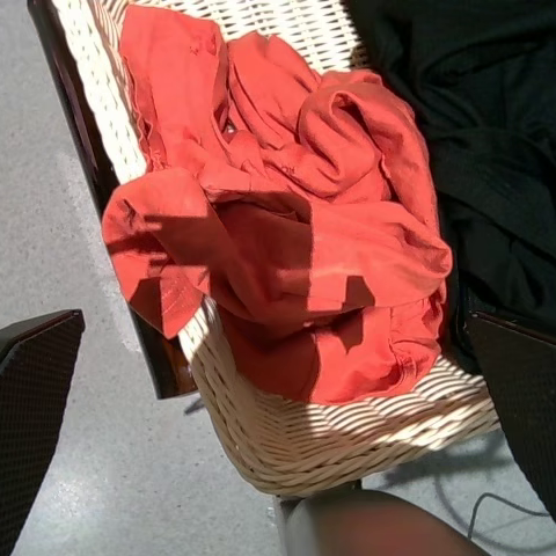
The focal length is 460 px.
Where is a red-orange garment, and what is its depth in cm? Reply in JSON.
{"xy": [282, 203], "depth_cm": 22.2}
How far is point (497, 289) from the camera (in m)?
0.226
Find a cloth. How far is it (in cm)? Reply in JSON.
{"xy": [496, 75], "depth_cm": 24.2}
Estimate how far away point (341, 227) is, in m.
0.221
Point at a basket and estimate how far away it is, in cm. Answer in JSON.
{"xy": [292, 448], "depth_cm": 23.0}
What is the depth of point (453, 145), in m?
0.233
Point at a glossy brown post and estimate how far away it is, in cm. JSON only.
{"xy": [166, 361], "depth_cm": 28.4}
